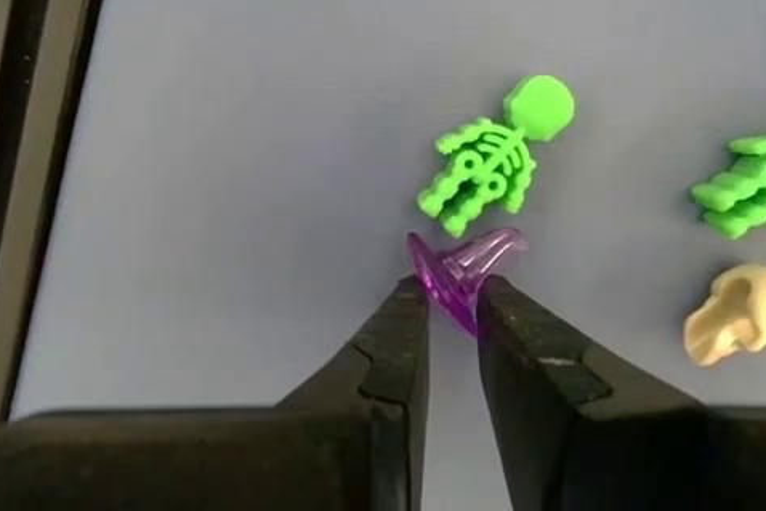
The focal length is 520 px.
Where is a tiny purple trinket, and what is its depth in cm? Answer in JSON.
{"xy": [459, 268], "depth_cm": 10.7}
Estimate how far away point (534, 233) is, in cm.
11.0
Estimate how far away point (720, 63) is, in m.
0.10
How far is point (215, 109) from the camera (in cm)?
10.2
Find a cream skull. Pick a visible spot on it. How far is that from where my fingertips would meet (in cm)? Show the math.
Where the fingertips would meet: pixel (448, 308), depth: about 10.9 cm
Cream skull: pixel (742, 314), depth: about 10.4 cm
Ahead = object depth - fingertip depth = 10.4 - 10.9 = -0.5 cm
Right of the fingertips: about 5.9 cm
Down from the fingertips: about 0.1 cm
Distance = sqrt(ahead^2 + right^2 + down^2) = sqrt((-0.5)^2 + 5.9^2 + 0.1^2) = 5.9 cm
